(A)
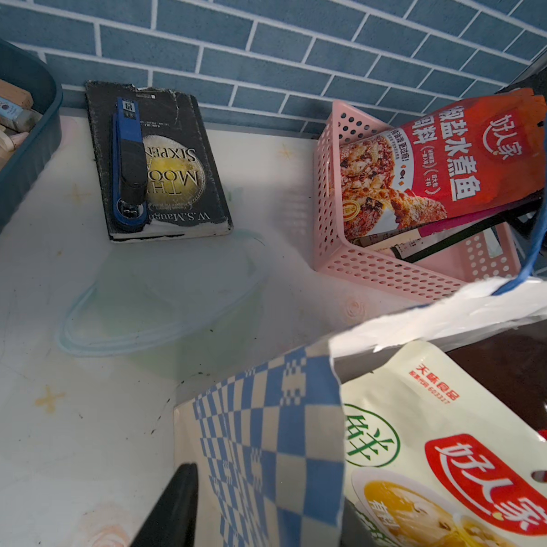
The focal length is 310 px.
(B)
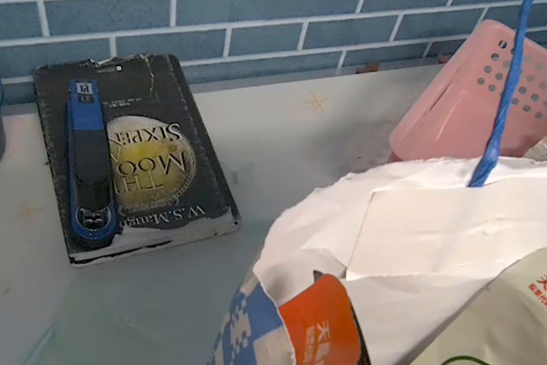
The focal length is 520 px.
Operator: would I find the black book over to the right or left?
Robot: Left.
